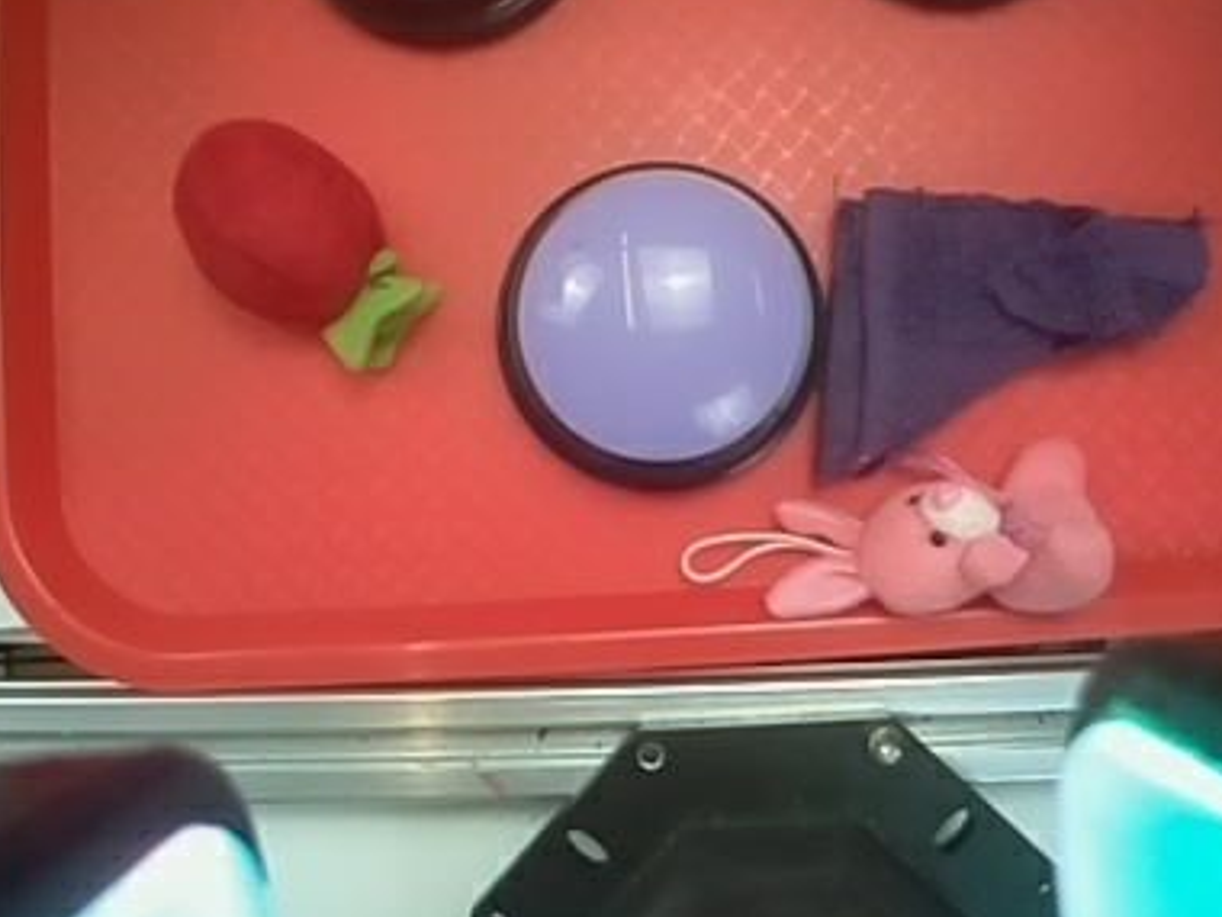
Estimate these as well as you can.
grip width for the strawberry near [274, 226] (centimeters): 4.4
approx. length of the strawberry near [274, 226] (centimeters): 6.9
the strawberry near [274, 226] depth (centimeters): 25.6
